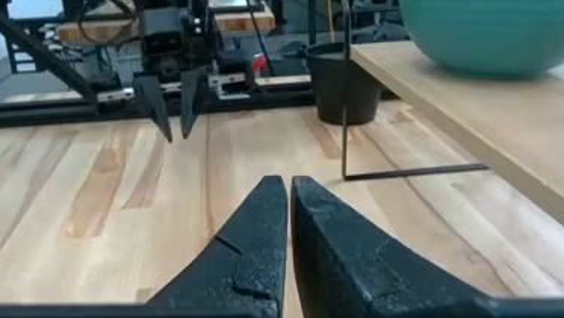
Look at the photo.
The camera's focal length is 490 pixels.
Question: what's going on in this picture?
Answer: a gripper's dark fingers point out over a light wooden table, with another robot gripper across from it, a black bucket-like container, and a teal bowl on a raised wooden shelf.

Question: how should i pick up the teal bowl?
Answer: grip it gently by the rim

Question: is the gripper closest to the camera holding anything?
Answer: no, its fingers look closed with nothing between them.

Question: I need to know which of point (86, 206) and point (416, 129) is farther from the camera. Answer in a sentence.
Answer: Checking point (86, 206) against point (416, 129), the farther from the camera turns out to be point (416, 129).

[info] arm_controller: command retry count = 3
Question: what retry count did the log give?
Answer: the log gives a retry count of 3.

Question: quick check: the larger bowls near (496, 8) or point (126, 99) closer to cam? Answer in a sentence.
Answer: Of the larger bowls near (496, 8) and point (126, 99), the one in front from the camera's view is the larger bowls near (496, 8).

